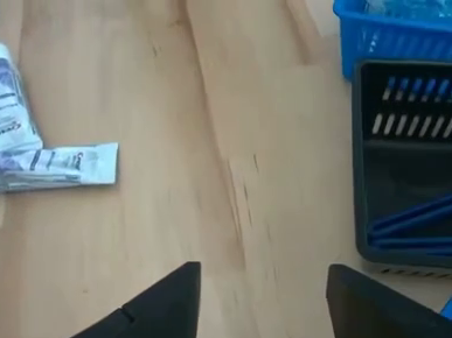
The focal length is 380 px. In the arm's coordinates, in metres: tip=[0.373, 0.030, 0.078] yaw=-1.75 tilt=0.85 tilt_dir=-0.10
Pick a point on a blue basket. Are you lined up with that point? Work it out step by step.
Blue basket: at (381, 36)
Where the gripper would land if lowered straight down: (273, 333)
Gap right in the picture ~ 0.068 m
Gap up in the picture ~ 0.152 m
Picture right, in the arm's axes = (cos(yaw), sin(yaw)) = (cos(-1.75), sin(-1.75)) = (-0.178, -0.984)
Picture up, in the arm's axes = (-sin(yaw), cos(yaw)) = (0.984, -0.178)
Move = gap right * picture right + gap up * picture up = 0.068 * (-0.178, -0.984) + 0.152 * (0.984, -0.178) = (0.137, -0.094) m
Target = tip + move = (0.373, 0.030) + (0.137, -0.094) = (0.510, -0.064) m
Distance to move = sqrt(0.137**2 + (-0.094)**2) = 0.166 m
Lined up (within 0.02 m)? 0.166 >= 0.02, so no
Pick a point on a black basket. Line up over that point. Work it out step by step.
Black basket: at (443, 114)
Where the gripper would land if lowered straight down: (273, 333)
Gap right in the picture ~ 0.100 m
Gap up in the picture ~ 0.114 m
Picture right, in the arm's axes = (cos(yaw), sin(yaw)) = (cos(-1.75), sin(-1.75)) = (-0.178, -0.984)
Picture up, in the arm's axes = (-sin(yaw), cos(yaw)) = (0.984, -0.178)
Move = gap right * picture right + gap up * picture up = 0.100 * (-0.178, -0.984) + 0.114 * (0.984, -0.178) = (0.094, -0.119) m
Target = tip + move = (0.373, 0.030) + (0.094, -0.119) = (0.467, -0.089) m
Distance to move = sqrt(0.094**2 + (-0.119)**2) = 0.152 m
Already lined up (within 0.02 m)? 0.152 >= 0.02, so no
